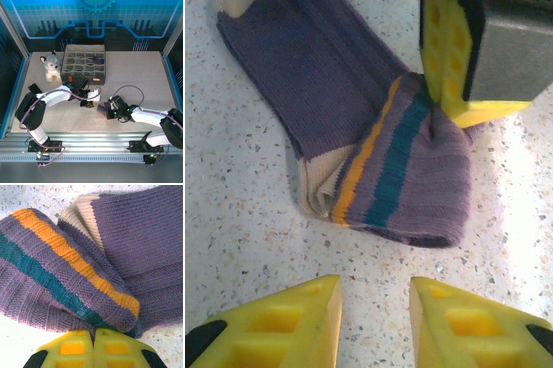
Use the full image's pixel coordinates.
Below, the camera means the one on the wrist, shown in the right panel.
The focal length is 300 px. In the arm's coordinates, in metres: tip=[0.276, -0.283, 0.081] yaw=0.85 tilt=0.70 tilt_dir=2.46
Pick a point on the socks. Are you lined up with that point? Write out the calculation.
Socks: pixel (356, 115)
Going straight down, the gripper lands at: (380, 275)
Gap right in the picture ~ -0.013 m
Gap up in the picture ~ 0.089 m
Picture right, in the arm's axes = (cos(yaw), sin(yaw)) = (cos(0.85), sin(0.85)) = (0.660, 0.751)
Picture up, in the arm's axes = (-sin(yaw), cos(yaw)) = (-0.751, 0.660)
Move = gap right * picture right + gap up * picture up = -0.013 * (0.660, 0.751) + 0.089 * (-0.751, 0.660) = (-0.075, 0.049) m
Goal = tip + move = (0.276, -0.283) + (-0.075, 0.049) = (0.201, -0.234) m
Length of the move = sqrt((-0.075)**2 + 0.049**2) = 0.090 m
Lined up (within 0.02 m)? 0.090 >= 0.02, so no
